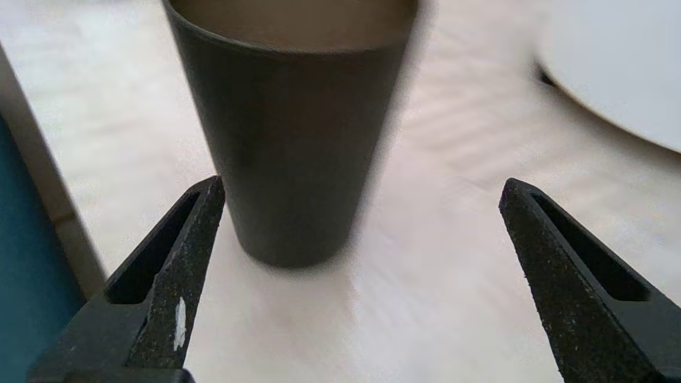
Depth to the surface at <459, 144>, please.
Maybe 256 mm.

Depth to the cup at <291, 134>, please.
Maybe 117 mm.

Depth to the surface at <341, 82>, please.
Maybe 106 mm.

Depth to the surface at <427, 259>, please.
Maybe 191 mm.

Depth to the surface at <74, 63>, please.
Maybe 286 mm.

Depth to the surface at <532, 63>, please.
Maybe 342 mm.

